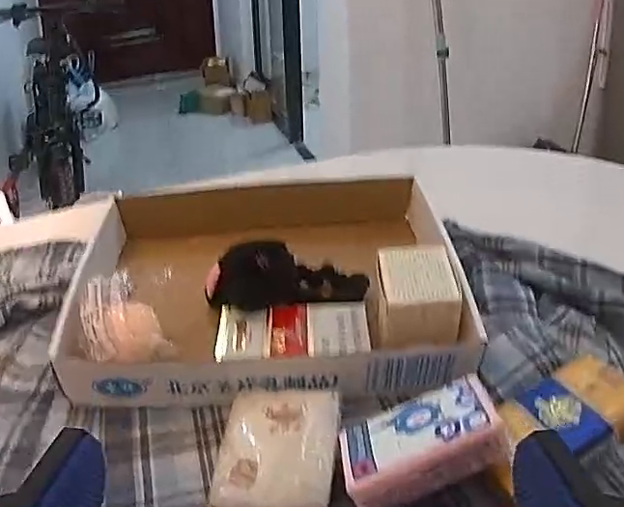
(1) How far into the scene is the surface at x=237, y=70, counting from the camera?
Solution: 3.54 meters
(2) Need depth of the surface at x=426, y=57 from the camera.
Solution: 1.62 meters
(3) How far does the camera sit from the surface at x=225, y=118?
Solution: 3.16 meters
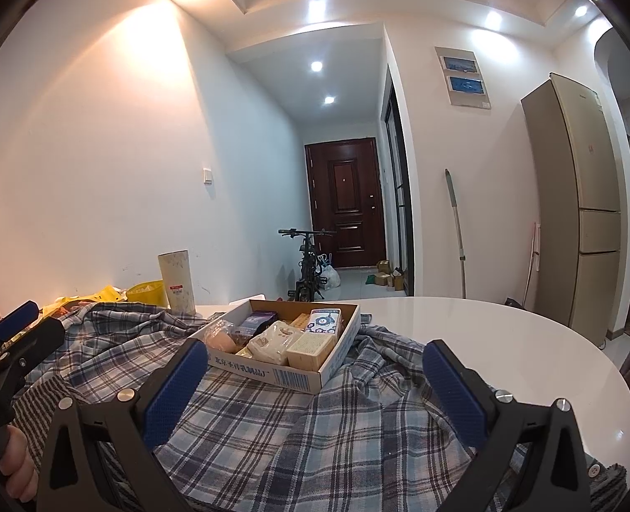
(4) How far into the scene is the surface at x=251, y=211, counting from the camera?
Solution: 2.06 meters
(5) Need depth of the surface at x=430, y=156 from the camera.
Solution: 1.38 meters
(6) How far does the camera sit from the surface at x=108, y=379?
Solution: 0.28 meters
